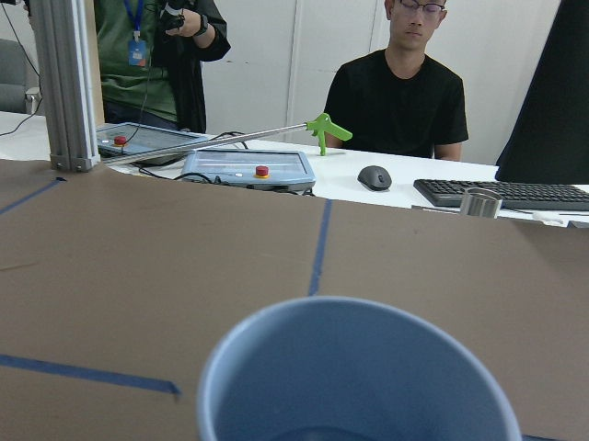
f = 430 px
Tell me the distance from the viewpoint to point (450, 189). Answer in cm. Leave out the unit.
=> 100.4
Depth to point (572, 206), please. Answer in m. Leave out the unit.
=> 0.983
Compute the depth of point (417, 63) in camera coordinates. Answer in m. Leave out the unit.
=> 1.439
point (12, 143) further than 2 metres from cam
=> no
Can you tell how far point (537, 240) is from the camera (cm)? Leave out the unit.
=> 58.5
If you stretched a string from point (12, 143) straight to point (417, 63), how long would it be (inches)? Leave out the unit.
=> 49.0
